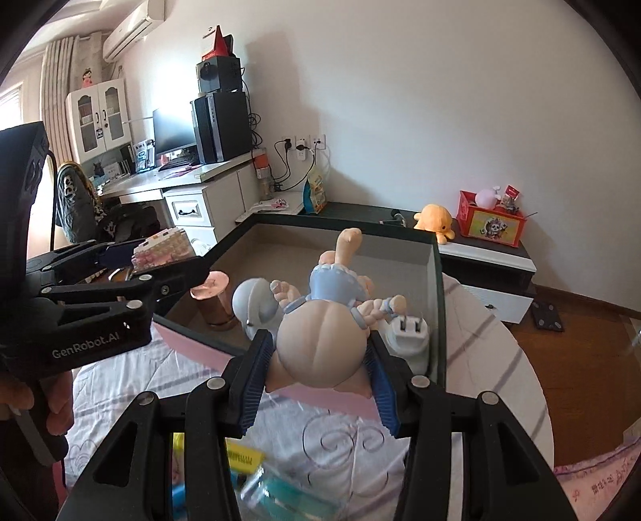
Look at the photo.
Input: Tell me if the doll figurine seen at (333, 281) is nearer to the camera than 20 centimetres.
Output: yes
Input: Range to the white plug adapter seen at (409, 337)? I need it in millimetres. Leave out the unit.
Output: 175
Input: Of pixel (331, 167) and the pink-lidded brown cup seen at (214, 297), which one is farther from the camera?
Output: pixel (331, 167)
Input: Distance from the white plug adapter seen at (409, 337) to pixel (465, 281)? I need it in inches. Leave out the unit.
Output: 37.5
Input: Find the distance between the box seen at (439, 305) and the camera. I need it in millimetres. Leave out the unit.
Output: 207
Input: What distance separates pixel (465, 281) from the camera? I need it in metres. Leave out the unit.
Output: 0.931
